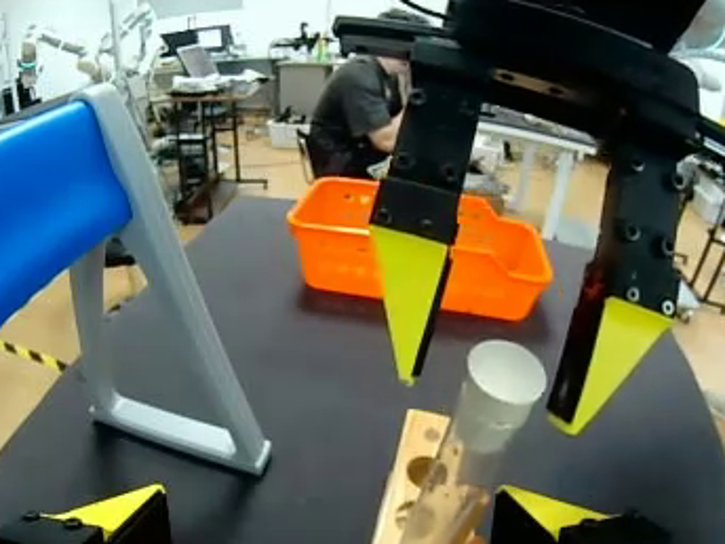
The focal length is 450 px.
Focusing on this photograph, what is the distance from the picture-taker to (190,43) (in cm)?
482.4

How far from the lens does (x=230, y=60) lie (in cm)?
473.4

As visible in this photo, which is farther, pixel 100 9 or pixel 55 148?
pixel 100 9

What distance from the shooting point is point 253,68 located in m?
4.87

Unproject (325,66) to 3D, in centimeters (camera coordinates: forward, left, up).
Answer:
(360.5, 28.7, 180.1)

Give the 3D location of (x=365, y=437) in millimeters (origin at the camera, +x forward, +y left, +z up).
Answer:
(346, -4, -134)

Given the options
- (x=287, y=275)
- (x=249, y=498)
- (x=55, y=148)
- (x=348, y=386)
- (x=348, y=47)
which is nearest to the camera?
(x=348, y=47)

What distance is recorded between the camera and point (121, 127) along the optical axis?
19.2 centimetres

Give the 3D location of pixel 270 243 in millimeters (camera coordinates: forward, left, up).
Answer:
(611, 126, 40)

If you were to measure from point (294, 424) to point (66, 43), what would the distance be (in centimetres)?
269.9

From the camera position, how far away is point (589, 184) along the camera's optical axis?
370.0 centimetres

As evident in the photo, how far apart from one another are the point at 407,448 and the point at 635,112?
20.5cm

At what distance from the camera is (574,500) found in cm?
29.7

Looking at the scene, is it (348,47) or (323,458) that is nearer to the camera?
(348,47)

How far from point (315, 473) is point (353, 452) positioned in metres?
0.04

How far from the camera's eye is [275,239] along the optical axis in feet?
2.05

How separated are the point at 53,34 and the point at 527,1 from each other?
279.9cm

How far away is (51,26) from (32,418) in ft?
17.99

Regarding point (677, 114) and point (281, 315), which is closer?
point (677, 114)

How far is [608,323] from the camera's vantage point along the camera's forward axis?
0.343 feet

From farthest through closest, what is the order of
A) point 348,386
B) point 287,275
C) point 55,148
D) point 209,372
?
point 287,275, point 348,386, point 209,372, point 55,148

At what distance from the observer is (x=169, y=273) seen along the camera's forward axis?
0.741 feet

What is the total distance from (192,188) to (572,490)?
8.626ft
